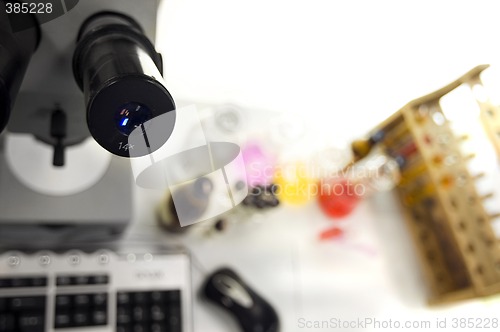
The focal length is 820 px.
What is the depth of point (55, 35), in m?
0.629
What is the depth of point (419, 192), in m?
0.892
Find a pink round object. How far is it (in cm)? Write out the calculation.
Location: (257, 165)
Endpoints: (250, 143), (264, 185)
Span in pixels = √((264 - 250)² + (185 - 143)²) = 44 px
Physical span ≈ 4.6 cm
Depth = focal length · physical span / span in pixels = 820 · 4.6 / 44 = 85.7 cm
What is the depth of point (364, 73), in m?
0.863
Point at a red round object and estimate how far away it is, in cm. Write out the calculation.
Location: (337, 197)
Endpoints: (320, 191), (357, 204)
Span in pixels = √((357 - 320)² + (204 - 191)²) = 39 px
Physical span ≈ 4.2 cm
Depth = focal length · physical span / span in pixels = 820 · 4.2 / 39 = 88.3 cm
